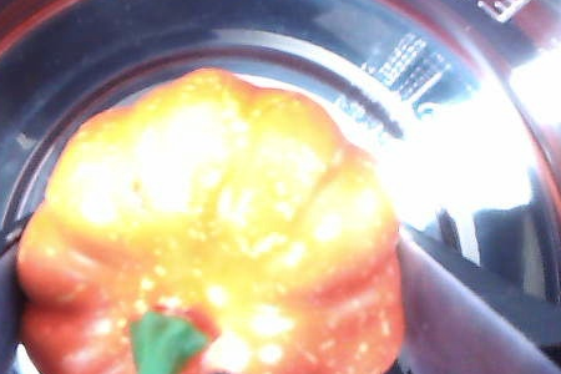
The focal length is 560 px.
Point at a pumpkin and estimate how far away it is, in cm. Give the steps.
Position in the image: (208, 253)
Edge pixels: (19, 244), (395, 244)
Span in the image = 395 − 19 = 376 px
Physical span ≈ 6.7 cm
Distance from the camera = focal length × physical span / span in the image = 560 × 6.7 / 376 = 10.0 cm
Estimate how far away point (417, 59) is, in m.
0.167
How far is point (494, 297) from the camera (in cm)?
9.4
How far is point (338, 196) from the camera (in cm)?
9.4
